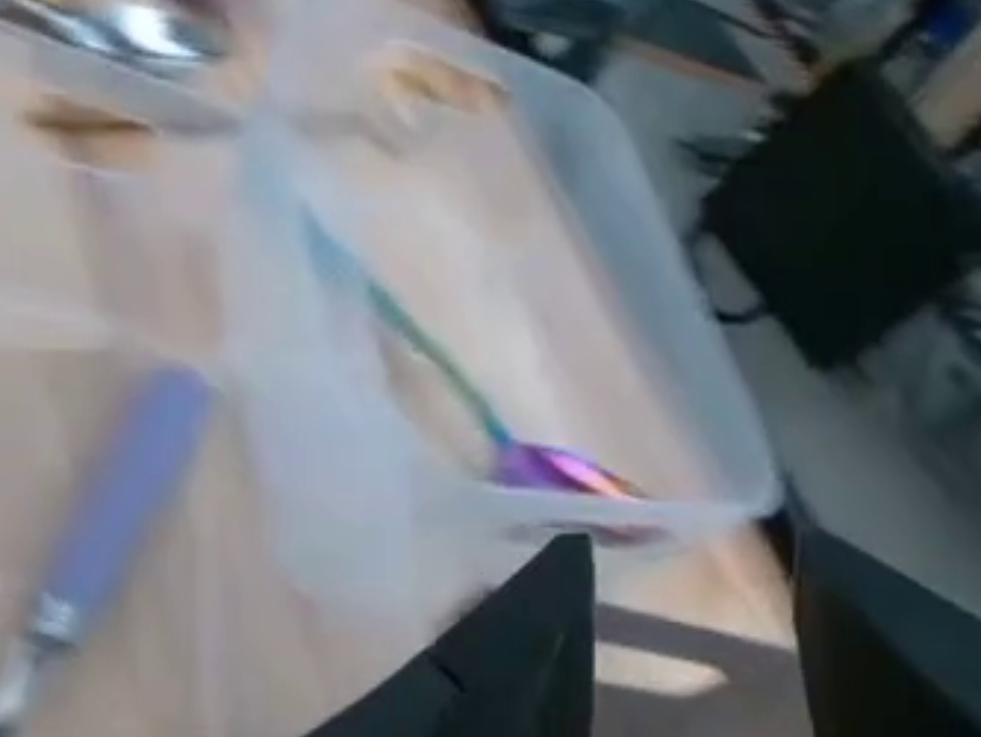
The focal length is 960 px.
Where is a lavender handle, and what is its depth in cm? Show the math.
Position in the image: (136, 476)
Edges: (83, 487), (151, 523)
Size in the image = sqrt((151 - 83)**2 + (523 - 487)**2) = 77 px
Real size ~ 2.0 cm
Depth = focal length * real size / size in the image = 960 * 2.0 / 77 = 24.9 cm
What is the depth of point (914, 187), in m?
2.181
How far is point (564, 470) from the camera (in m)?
0.332
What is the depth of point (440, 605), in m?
0.299
